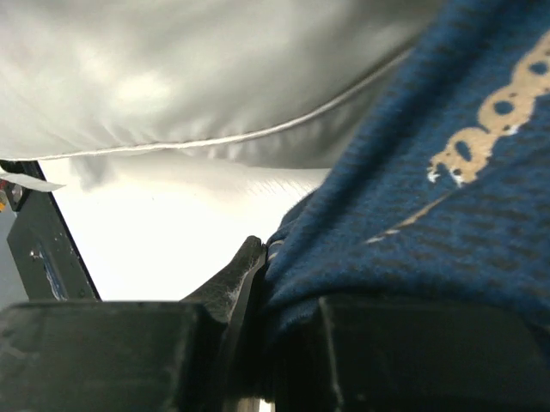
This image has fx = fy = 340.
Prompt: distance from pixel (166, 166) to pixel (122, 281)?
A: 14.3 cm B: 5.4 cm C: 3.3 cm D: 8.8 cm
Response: A

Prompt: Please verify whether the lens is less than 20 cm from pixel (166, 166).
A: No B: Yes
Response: A

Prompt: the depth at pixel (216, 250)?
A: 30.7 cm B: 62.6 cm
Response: A

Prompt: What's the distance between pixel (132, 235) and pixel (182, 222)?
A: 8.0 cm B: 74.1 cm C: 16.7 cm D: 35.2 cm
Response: A

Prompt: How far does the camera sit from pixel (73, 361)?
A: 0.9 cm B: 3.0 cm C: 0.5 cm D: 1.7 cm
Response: B

